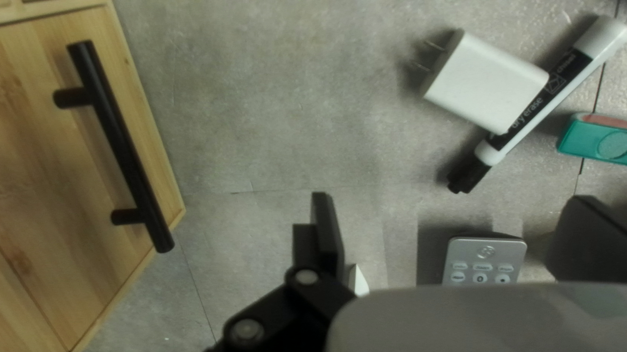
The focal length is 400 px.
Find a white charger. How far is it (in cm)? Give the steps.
Position in the image: (483, 83)
Endpoints: (436, 60), (527, 106)
Apparent size = sqrt((527 - 436)^2 + (106 - 60)^2) = 102 px
Real size: about 5.6 cm
Depth = focal length * real size / apparent size = 400 * 5.6 / 102 = 22.0 cm
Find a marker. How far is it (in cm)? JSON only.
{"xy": [605, 36], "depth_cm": 20.2}
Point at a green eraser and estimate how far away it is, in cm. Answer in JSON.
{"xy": [596, 137], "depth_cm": 21.9}
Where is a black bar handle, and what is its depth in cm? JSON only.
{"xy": [95, 94], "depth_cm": 20.2}
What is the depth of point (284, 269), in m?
0.356
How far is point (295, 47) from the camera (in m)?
0.255
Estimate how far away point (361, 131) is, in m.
0.274
